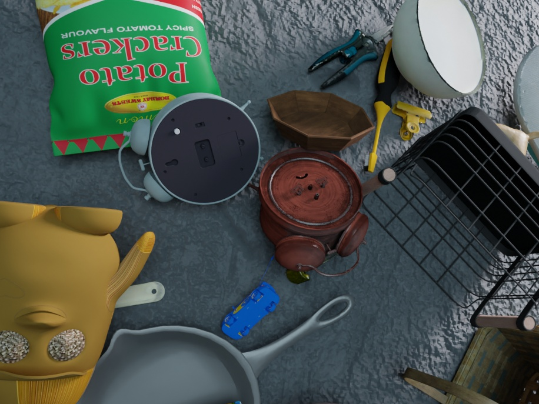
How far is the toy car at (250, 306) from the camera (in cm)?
64.2
